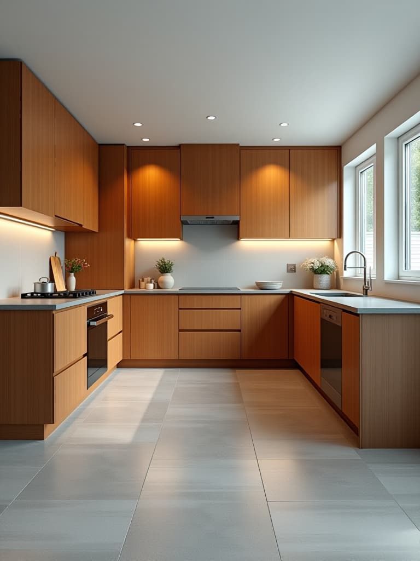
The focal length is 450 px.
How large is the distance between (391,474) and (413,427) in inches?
18.7

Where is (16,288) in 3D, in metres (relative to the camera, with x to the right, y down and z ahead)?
(-1.56, 0.06, 3.62)

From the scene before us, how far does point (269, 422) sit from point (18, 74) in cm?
283

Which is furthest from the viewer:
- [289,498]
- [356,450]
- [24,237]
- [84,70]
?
[24,237]

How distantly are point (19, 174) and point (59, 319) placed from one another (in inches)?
37.9

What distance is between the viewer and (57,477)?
2.22m

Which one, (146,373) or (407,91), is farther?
(146,373)

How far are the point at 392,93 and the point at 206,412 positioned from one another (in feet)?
9.21

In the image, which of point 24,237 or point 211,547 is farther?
point 24,237

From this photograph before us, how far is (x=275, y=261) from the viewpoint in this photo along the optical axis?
543 cm

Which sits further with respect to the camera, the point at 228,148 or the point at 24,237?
the point at 228,148

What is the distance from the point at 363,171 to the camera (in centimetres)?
476

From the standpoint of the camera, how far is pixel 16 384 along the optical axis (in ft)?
8.91

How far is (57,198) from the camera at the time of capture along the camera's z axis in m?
3.56

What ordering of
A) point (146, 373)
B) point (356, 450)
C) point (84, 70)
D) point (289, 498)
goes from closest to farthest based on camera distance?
1. point (289, 498)
2. point (356, 450)
3. point (84, 70)
4. point (146, 373)

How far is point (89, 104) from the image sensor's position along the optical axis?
371 centimetres

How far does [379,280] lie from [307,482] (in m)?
2.21

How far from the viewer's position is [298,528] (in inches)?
69.1

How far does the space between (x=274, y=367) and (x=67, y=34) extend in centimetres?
361

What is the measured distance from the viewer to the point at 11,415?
2.72 metres

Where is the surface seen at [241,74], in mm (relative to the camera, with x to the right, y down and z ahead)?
(226, -1450, 3172)

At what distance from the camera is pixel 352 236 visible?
496 centimetres

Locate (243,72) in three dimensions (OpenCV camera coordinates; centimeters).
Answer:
(23, -145, 314)
